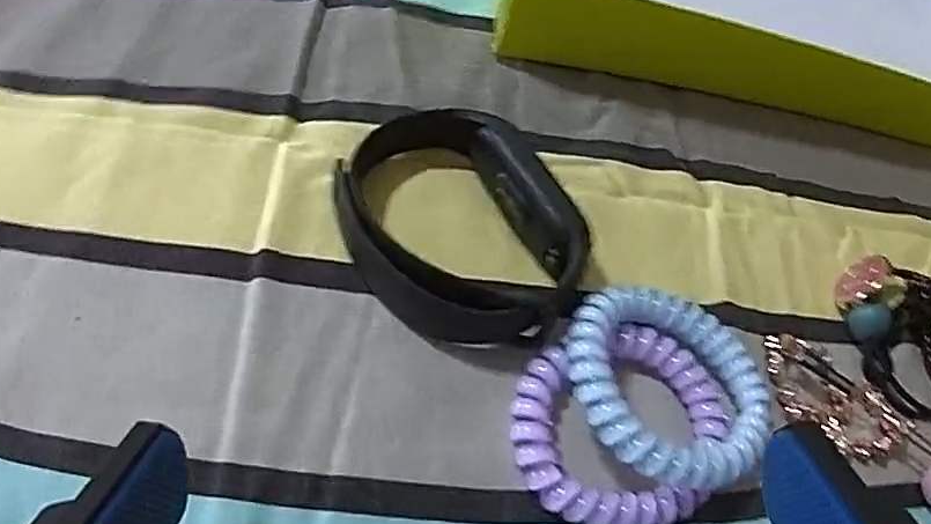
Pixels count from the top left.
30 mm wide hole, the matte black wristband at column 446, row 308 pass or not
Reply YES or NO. NO
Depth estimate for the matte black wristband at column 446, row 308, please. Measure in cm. 15.6
